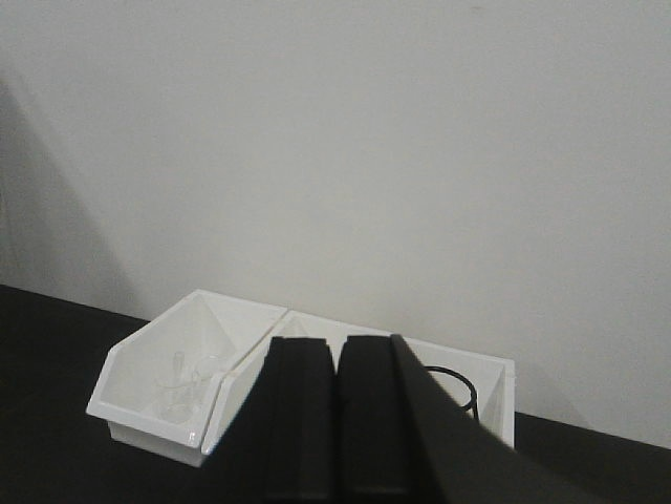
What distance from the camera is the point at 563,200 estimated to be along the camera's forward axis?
2.095 feet

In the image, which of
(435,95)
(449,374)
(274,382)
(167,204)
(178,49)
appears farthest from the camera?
(167,204)

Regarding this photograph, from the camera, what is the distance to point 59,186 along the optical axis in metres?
0.91

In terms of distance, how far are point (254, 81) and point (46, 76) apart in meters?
0.38

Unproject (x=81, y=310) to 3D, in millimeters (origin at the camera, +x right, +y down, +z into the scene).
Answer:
(-459, 135, 953)

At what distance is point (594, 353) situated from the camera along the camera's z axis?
2.233 feet

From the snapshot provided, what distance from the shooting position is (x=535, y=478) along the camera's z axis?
0.07m

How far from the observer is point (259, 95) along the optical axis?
0.73 meters

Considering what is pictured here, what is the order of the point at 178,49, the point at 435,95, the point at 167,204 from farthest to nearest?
1. the point at 167,204
2. the point at 178,49
3. the point at 435,95

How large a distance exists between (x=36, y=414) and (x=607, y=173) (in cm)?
77.9

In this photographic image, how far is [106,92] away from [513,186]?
62.7cm

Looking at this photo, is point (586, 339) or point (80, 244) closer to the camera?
point (586, 339)

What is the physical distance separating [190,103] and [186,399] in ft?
1.39

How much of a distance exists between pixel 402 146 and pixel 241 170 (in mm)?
248

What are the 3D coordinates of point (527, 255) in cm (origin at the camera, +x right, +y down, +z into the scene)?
(25.1, 2.5, 67.3)

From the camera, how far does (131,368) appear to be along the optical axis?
0.66 m

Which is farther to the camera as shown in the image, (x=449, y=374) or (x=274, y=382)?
(x=449, y=374)

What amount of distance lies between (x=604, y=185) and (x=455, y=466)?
0.63 meters

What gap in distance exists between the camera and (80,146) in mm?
872

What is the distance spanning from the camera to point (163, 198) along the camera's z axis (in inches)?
33.28

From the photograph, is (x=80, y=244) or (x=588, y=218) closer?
(x=588, y=218)

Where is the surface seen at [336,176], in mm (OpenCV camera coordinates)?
(3, -84, 731)

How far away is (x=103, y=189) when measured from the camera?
2.895 feet
